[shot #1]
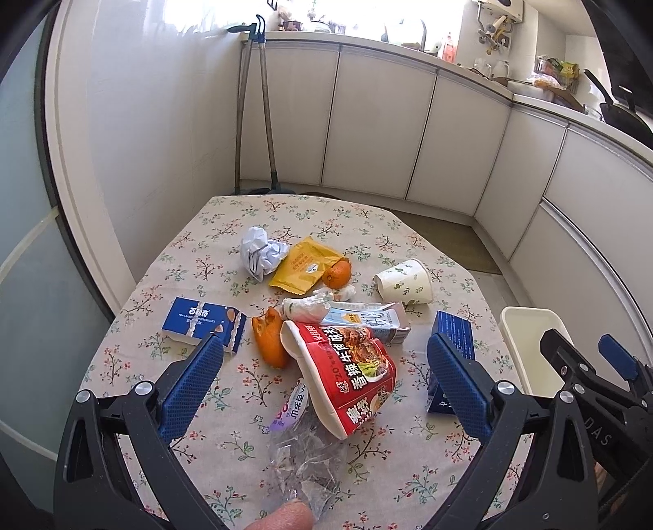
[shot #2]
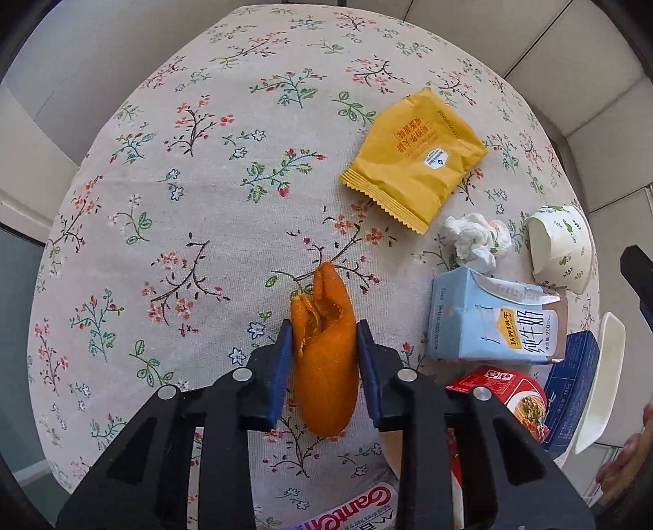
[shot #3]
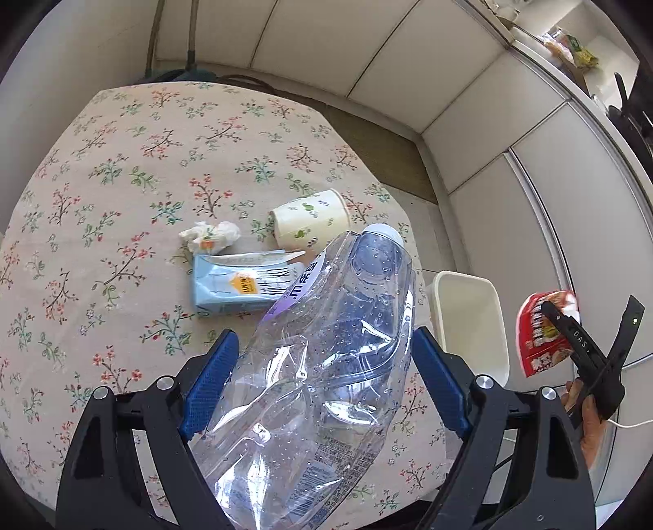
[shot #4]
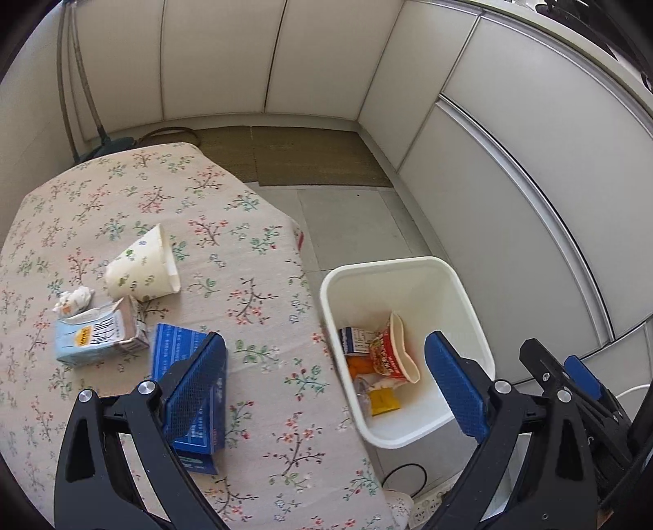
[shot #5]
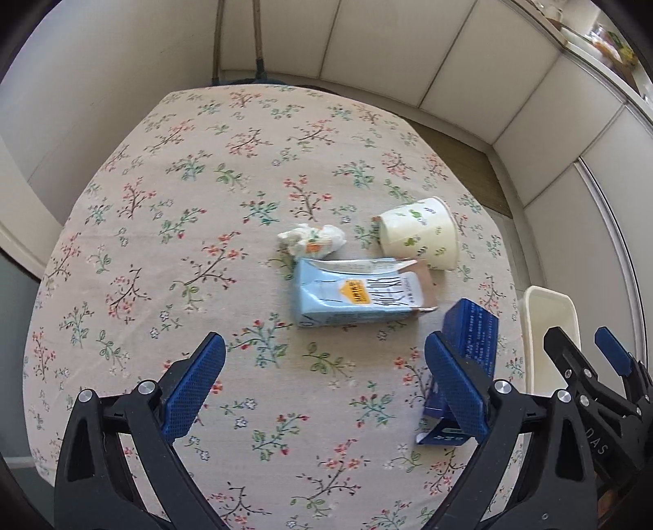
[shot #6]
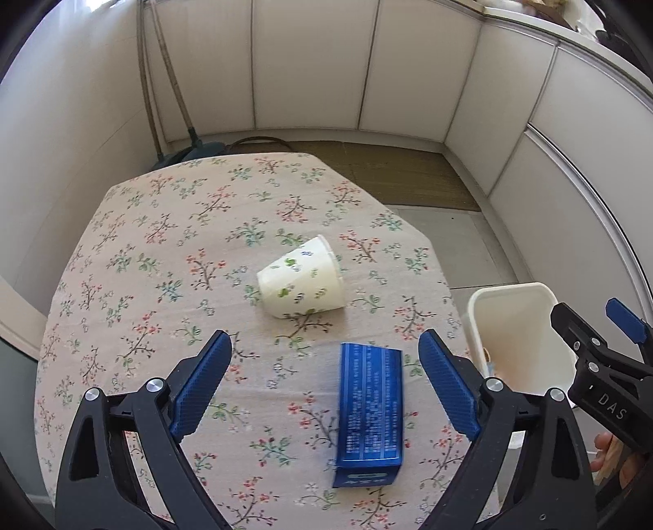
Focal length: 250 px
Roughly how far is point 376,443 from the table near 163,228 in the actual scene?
Around 0.365 metres
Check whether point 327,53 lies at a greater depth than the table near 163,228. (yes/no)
Yes
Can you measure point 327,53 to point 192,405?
Around 0.940 metres
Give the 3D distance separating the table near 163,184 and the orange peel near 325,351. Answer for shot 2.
Around 0.138 metres
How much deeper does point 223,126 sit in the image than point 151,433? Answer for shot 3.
Around 0.246 metres
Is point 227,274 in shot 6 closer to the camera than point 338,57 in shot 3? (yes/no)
Yes
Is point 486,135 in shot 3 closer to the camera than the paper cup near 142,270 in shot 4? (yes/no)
No
